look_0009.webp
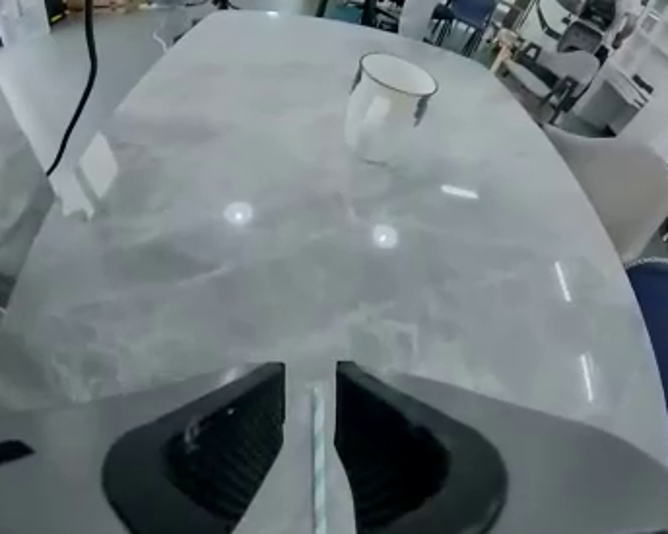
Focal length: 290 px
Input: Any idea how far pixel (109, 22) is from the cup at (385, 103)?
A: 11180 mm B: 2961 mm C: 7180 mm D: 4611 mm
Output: B
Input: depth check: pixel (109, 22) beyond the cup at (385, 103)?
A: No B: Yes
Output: B
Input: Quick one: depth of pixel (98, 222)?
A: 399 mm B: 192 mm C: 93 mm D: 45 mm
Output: B
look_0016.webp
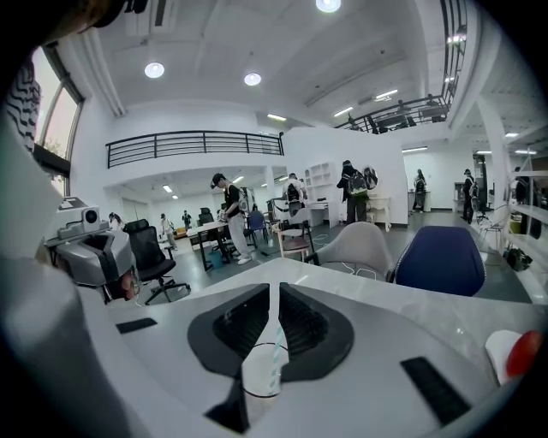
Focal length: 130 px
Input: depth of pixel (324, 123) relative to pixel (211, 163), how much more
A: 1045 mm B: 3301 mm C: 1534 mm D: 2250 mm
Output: D
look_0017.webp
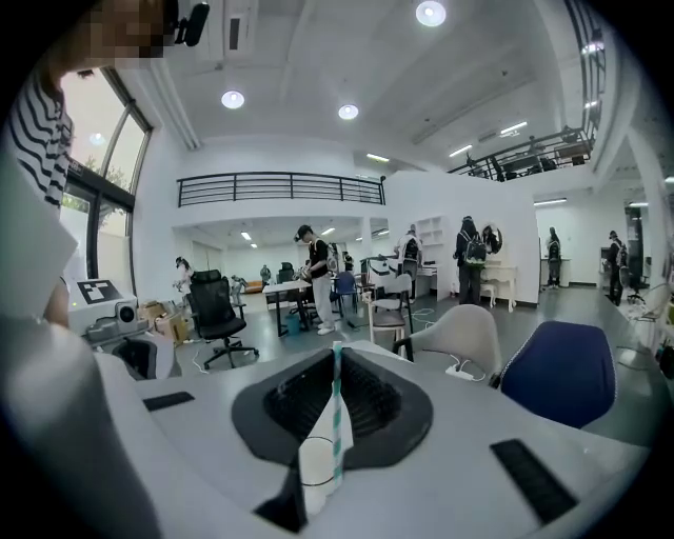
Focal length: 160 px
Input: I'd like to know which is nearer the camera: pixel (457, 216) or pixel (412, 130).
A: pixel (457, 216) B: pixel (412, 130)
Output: A
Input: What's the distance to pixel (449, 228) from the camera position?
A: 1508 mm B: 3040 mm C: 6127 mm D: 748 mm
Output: B
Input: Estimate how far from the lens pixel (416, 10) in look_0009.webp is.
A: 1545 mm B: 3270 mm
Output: A
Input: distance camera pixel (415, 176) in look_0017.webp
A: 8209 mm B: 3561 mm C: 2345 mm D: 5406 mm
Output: B
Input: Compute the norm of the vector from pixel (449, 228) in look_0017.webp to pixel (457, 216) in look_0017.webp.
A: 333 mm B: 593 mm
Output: A
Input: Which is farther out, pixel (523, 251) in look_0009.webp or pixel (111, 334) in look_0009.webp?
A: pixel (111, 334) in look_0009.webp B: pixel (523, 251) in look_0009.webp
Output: B
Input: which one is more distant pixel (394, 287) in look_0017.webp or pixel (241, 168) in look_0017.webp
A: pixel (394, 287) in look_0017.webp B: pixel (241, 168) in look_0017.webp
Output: B
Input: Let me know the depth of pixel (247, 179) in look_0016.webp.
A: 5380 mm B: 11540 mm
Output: A
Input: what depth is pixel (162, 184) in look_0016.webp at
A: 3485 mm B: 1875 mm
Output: A
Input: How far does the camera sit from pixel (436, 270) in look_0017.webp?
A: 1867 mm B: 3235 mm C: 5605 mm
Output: B
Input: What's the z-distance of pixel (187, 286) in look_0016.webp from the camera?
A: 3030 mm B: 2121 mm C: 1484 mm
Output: C
